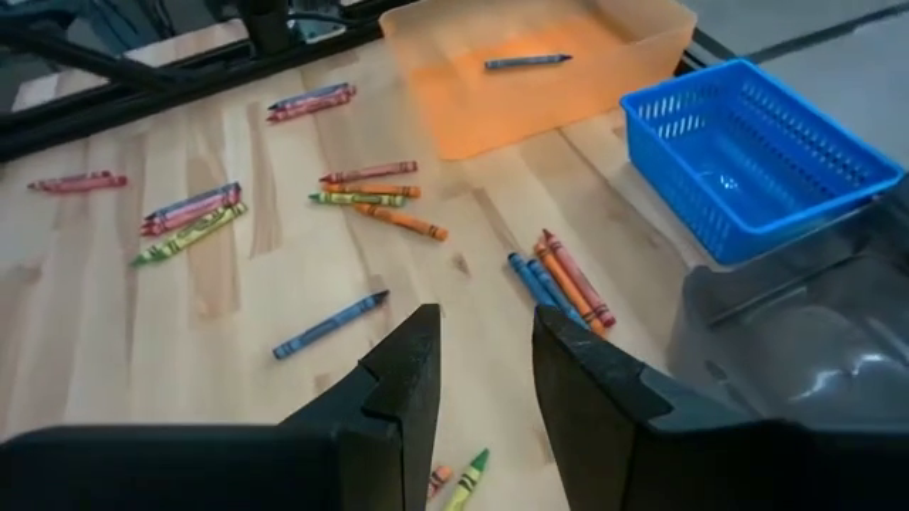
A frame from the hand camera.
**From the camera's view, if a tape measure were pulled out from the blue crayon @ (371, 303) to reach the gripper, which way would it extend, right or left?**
Right

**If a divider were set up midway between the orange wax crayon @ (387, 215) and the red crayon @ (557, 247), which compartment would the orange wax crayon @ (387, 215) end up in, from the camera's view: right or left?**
Left

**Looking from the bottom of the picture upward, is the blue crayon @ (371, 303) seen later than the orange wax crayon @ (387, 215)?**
No

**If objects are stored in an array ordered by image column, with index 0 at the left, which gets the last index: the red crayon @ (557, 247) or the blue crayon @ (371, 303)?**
The red crayon

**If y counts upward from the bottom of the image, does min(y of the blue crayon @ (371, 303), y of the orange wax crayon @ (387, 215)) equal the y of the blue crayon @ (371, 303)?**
Yes

